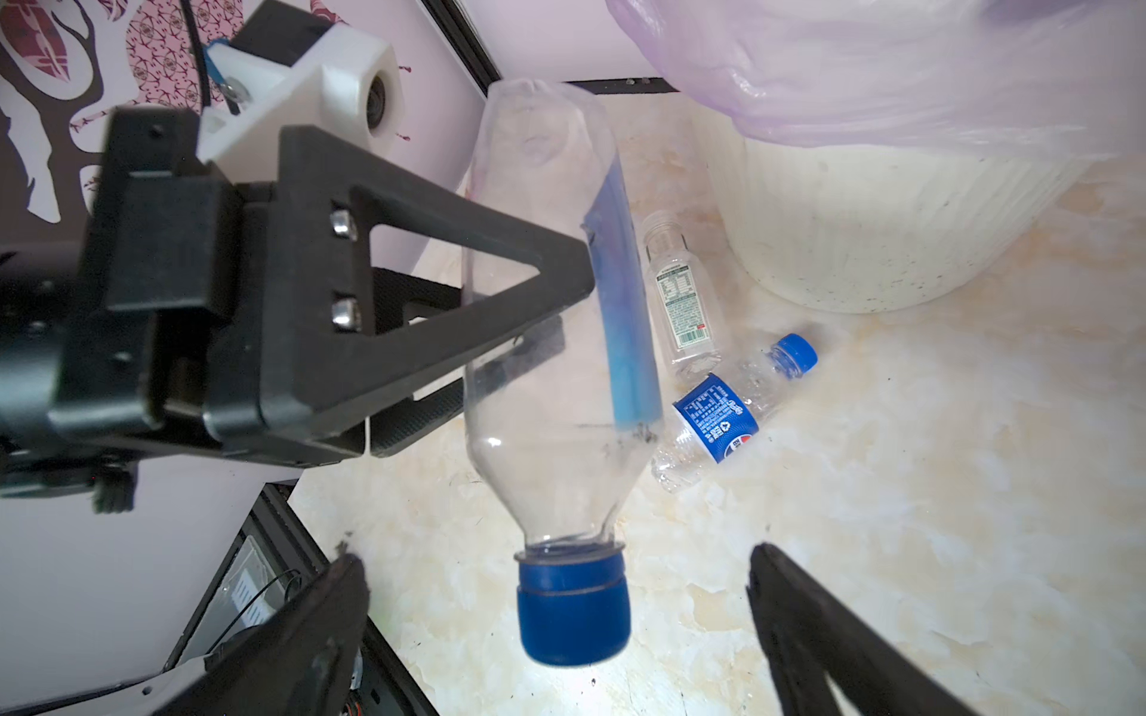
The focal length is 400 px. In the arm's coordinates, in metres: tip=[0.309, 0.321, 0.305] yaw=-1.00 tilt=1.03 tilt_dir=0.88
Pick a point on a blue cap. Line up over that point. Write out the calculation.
Blue cap: pixel (570, 598)
Going straight down, the gripper lands at: (559, 569)
Gap right in the picture ≈ 0.003 m
Gap up in the picture ≈ -0.005 m
Picture right, in the arm's axes = (cos(yaw), sin(yaw)) = (cos(-1.00), sin(-1.00)) = (0.540, -0.841)
Picture up, in the arm's axes = (-sin(yaw), cos(yaw)) = (0.841, 0.540)
Move = gap right * picture right + gap up * picture up = 0.003 * (0.540, -0.841) + (-0.005) * (0.841, 0.540) = (-0.003, -0.005) m
Goal = tip + move = (0.309, 0.321) + (-0.003, -0.005) = (0.306, 0.316) m
Distance to move = sqrt((-0.003)^2 + (-0.005)^2) = 0.006 m
Lined up to begin with (within 0.02 m)? 0.006 < 0.02, so yes
